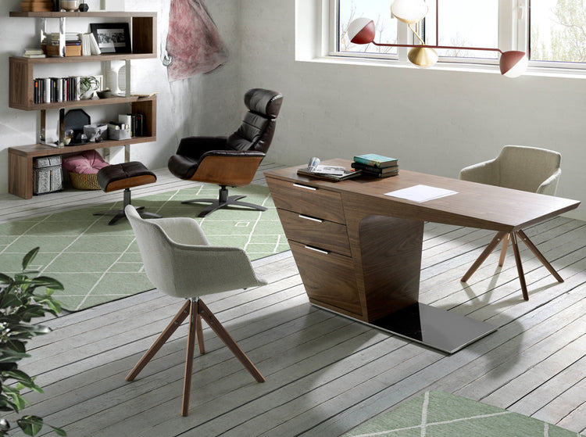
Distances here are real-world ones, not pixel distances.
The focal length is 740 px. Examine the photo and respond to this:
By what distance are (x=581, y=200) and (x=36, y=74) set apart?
4.87 metres

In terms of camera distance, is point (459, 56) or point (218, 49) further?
point (218, 49)

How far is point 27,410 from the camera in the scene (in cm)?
305

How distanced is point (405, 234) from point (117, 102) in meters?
3.97

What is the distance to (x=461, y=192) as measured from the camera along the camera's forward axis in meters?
3.74

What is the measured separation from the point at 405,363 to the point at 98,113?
4.81 meters

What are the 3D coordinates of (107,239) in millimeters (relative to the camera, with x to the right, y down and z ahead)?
(-1360, 155, 5391)

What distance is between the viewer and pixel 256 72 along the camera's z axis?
8273 mm

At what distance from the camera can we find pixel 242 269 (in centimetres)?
312

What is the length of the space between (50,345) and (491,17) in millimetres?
4698

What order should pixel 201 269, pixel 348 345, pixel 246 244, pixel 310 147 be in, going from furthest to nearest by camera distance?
pixel 310 147
pixel 246 244
pixel 348 345
pixel 201 269

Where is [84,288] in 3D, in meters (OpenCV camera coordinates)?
(-1.25, 0.42, 4.41)

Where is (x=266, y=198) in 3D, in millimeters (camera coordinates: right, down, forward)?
(-238, -185, 6688)

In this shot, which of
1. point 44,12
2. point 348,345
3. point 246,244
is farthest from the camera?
point 44,12

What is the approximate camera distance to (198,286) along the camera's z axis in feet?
10.1

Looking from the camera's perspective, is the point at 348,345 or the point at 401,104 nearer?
the point at 348,345

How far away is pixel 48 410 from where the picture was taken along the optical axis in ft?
9.99

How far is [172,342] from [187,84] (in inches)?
187

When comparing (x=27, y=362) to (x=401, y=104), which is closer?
(x=27, y=362)

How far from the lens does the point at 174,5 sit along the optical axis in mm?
7648

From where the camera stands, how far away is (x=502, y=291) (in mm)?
4434

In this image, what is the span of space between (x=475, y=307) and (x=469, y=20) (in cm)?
338

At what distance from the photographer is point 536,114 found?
6.04 meters
